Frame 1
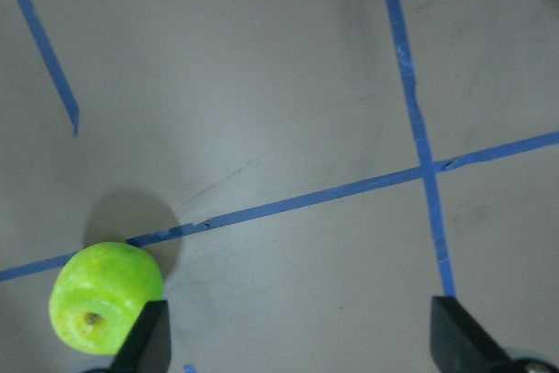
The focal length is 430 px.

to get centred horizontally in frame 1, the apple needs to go right.
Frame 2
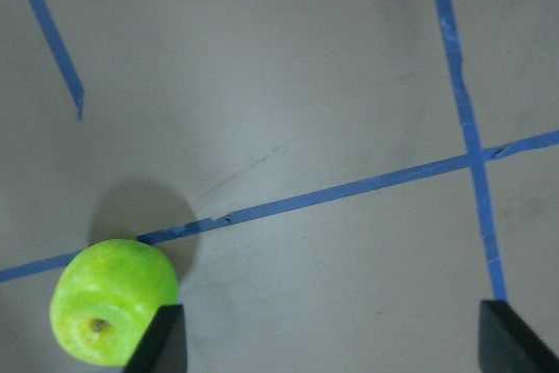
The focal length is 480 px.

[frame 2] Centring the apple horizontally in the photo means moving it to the right.
